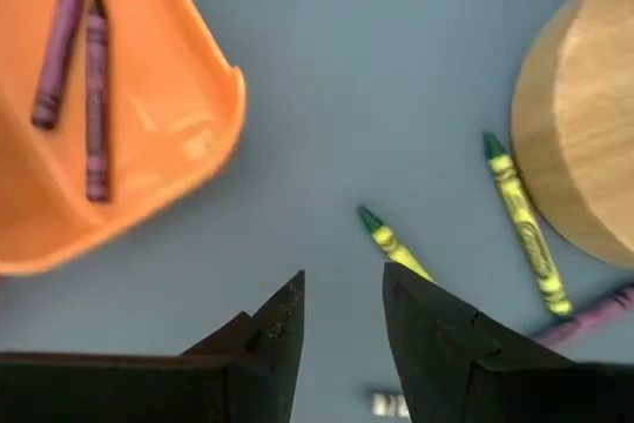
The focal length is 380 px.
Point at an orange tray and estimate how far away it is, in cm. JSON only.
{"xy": [9, 216], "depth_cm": 13.8}
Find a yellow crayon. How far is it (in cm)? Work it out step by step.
Location: (500, 160)
Endpoints: (489, 133), (563, 315)
Apparent span = √((563 − 489)² + (315 − 133)²) = 196 px
Physical span ≈ 9.1 cm
Distance from the camera = focal length × physical span / apparent span = 380 × 9.1 / 196 = 17.6 cm
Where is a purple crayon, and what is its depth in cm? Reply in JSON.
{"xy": [65, 41], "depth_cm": 16.4}
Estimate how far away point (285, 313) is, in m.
0.073
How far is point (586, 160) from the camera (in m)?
0.148
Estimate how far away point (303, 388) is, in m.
0.176
